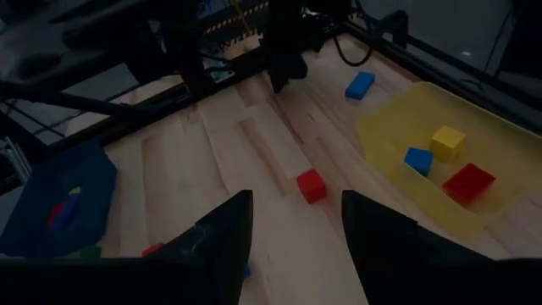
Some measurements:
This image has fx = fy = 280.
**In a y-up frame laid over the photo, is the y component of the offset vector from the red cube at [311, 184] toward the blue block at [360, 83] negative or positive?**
Positive.

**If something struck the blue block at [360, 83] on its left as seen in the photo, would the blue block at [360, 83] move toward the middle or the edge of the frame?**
The edge.

